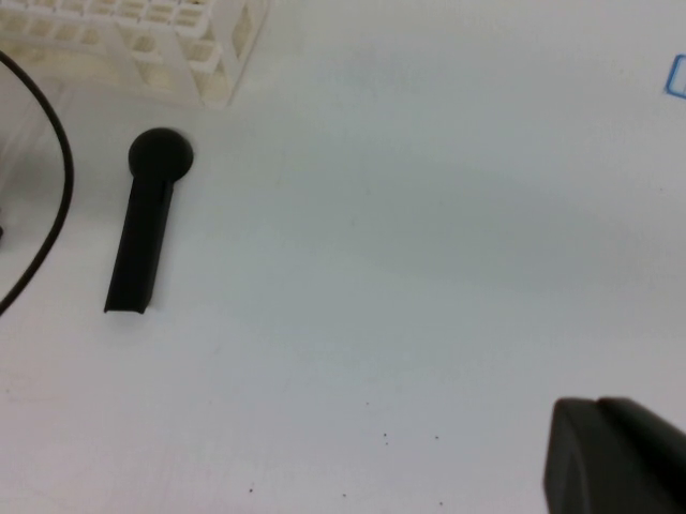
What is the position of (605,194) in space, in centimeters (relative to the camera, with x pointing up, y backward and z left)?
(4.6, -43.3, -17.9)

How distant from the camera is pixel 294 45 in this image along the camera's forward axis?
499 millimetres

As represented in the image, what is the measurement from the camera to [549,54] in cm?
48.3

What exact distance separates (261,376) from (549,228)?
20.8cm

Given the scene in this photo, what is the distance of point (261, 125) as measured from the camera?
1.540 ft

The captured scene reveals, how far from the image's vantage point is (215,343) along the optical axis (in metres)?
0.402

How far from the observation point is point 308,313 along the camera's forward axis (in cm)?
40.7

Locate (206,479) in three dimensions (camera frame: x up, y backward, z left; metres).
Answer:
(-0.122, -0.369, 0.072)

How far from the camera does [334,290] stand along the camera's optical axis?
1.356 ft

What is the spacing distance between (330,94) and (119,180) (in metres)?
0.163

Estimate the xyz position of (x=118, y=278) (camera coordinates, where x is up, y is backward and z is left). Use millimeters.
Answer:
(-9, -408, 135)

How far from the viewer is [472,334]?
39.7 cm

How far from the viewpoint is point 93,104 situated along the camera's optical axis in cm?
48.0

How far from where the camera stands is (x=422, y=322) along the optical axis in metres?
0.401

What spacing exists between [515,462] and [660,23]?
34.9cm

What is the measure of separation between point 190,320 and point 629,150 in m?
0.316

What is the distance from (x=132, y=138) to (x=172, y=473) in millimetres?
236

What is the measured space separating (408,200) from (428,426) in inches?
5.95
